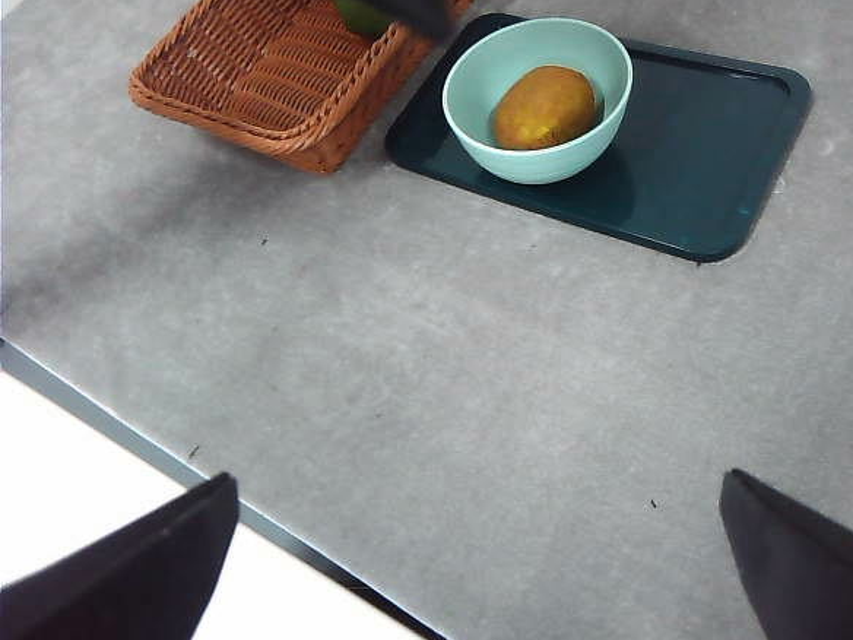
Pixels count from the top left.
Prompt: Is the tray @ (679, 186) to your left, gripper-wise? True or false?
Response: False.

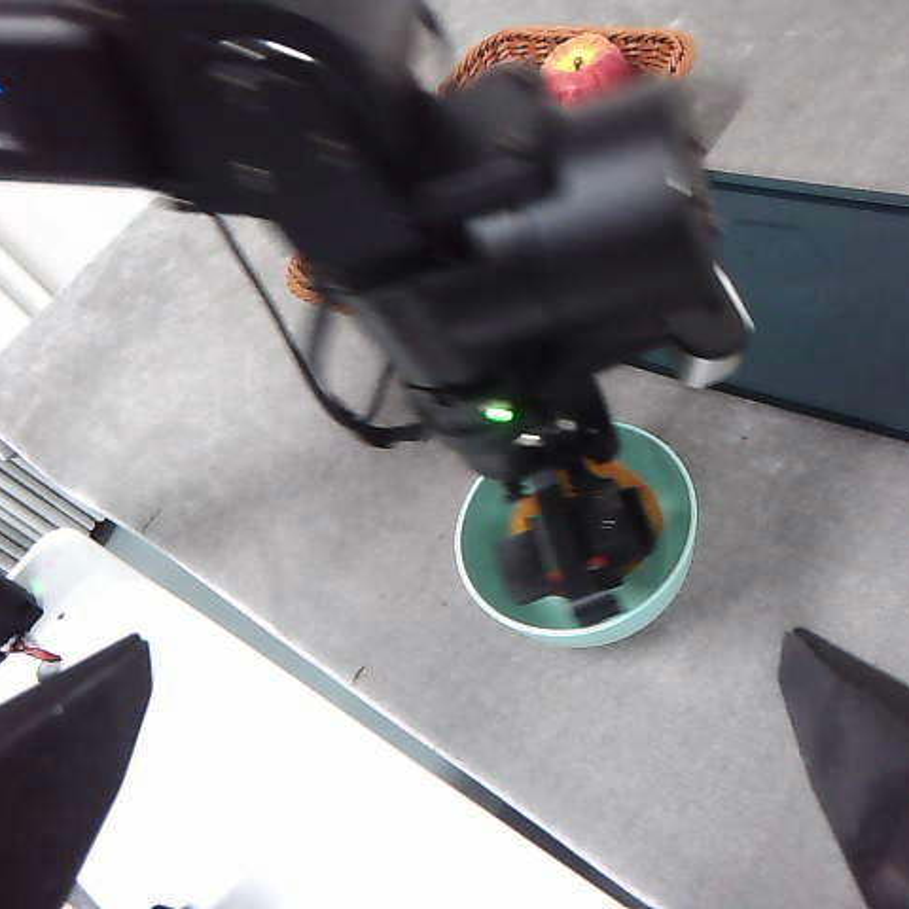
Prompt: Is the mint-green bowl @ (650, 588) to your left, gripper-wise? True or false?
Response: False.

